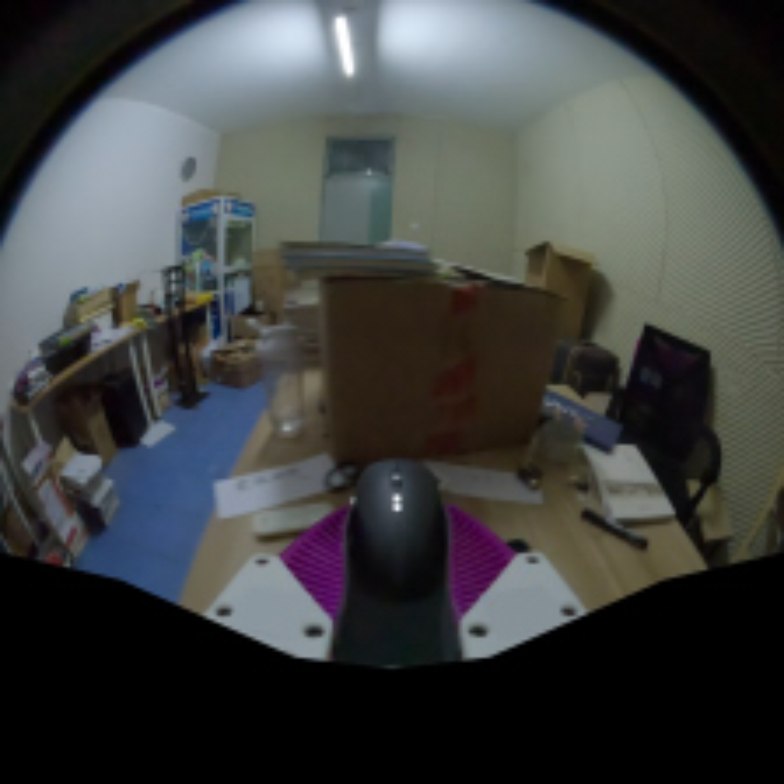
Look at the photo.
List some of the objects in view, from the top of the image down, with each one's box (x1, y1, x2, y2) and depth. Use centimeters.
white shelving unit: [178, 196, 256, 346]; 241.9 cm
brown cardboard box: [525, 242, 595, 340]; 179.0 cm
stack of papers: [280, 242, 438, 276]; 39.3 cm
brown cardboard box: [322, 280, 560, 466]; 45.9 cm
clear plastic bottle: [259, 326, 304, 438]; 50.6 cm
brown cardboard box: [210, 340, 262, 388]; 237.5 cm
stack of papers: [584, 444, 676, 522]; 41.9 cm
white paper sheet: [214, 455, 332, 518]; 42.2 cm
white paper sheet: [427, 462, 542, 504]; 48.3 cm

